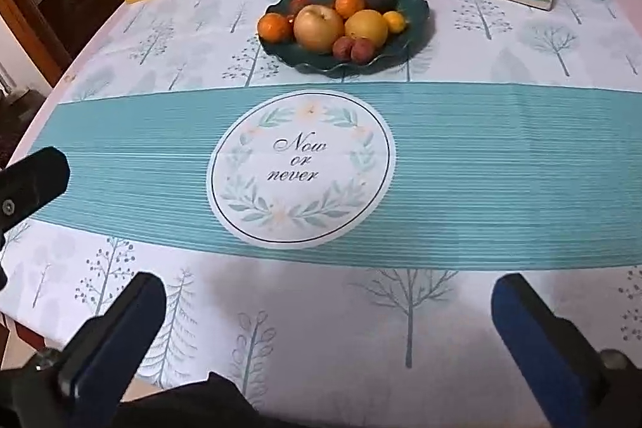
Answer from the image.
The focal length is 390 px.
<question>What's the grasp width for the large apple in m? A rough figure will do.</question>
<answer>approximately 0.06 m</answer>
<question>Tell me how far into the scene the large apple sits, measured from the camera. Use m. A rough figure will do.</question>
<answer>approximately 0.46 m</answer>
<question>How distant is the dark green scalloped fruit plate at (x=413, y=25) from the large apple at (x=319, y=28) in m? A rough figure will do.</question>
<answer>approximately 0.13 m</answer>
